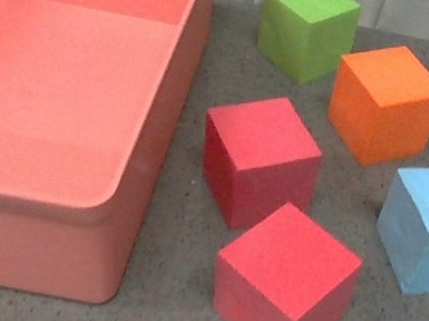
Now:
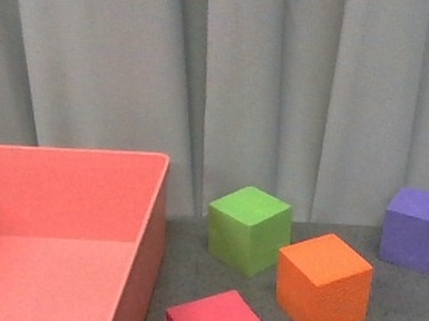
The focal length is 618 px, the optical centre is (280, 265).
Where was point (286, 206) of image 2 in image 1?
[354, 4]
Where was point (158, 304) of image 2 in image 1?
[195, 101]
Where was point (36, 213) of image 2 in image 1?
out of view
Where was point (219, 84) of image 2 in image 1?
out of view
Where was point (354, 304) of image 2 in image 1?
[415, 133]
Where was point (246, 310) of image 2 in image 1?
[297, 124]
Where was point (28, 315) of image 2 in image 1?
[52, 94]
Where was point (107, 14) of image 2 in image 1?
out of view
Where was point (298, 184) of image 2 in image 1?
out of view
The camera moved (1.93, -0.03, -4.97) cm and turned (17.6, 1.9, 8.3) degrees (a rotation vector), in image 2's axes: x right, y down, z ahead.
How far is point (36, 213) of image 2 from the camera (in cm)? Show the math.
Same point in image 1: out of view, so can't triangulate
Depth: about 63.5 cm
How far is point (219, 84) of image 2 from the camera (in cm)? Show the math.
Same point in image 1: out of view, so can't triangulate
Depth: about 61.6 cm
